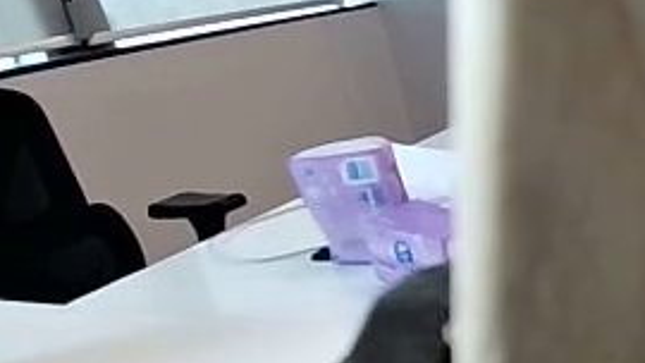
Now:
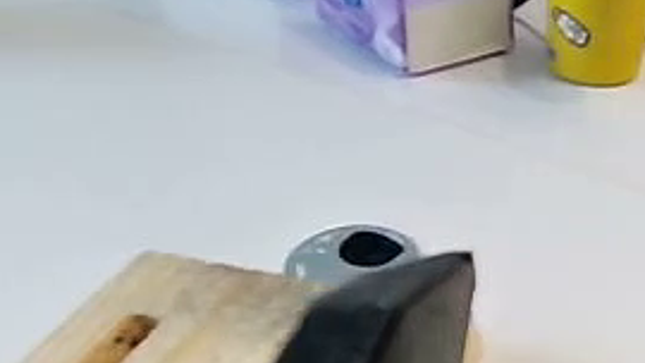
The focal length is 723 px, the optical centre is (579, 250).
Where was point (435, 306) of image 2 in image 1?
on the gripper
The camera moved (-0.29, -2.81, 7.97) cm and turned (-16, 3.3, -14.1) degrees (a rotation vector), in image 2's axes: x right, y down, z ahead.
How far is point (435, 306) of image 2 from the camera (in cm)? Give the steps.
Same point in image 1: it moves with the camera, so can't triangulate
Depth ≈ 8.4 cm
